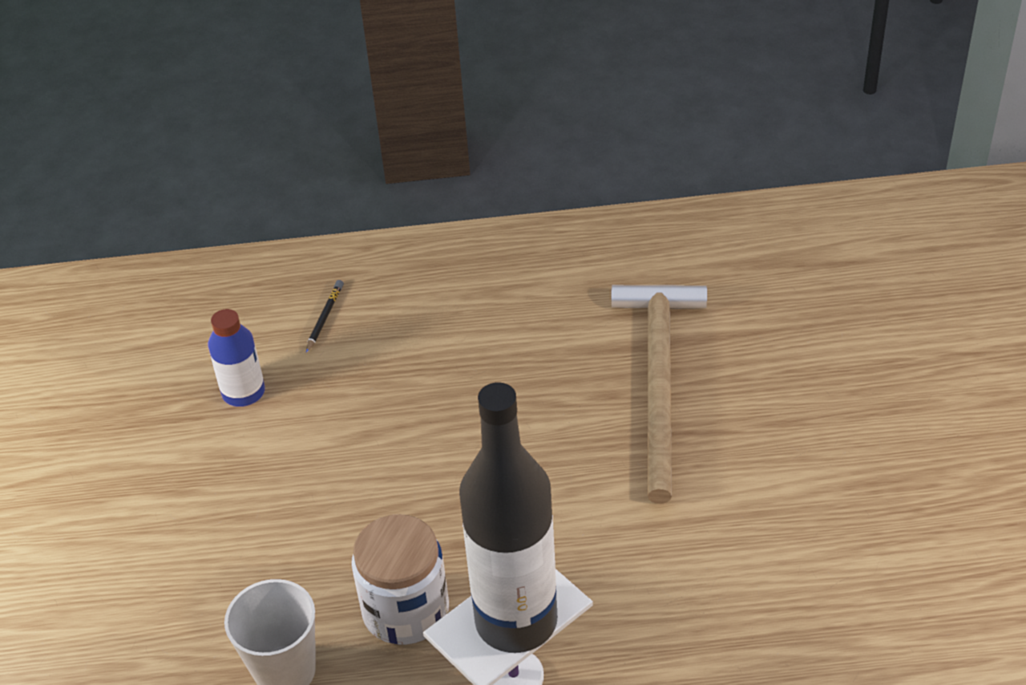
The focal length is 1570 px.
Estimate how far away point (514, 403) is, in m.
1.21
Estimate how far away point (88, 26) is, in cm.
368.4
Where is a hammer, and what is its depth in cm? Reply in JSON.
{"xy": [659, 370], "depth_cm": 174.3}
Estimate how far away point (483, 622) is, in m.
1.40
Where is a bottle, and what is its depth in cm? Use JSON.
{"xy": [235, 360], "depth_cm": 171.9}
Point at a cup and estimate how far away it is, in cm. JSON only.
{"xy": [274, 629], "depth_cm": 152.7}
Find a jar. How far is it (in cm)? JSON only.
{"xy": [399, 578], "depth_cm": 146.8}
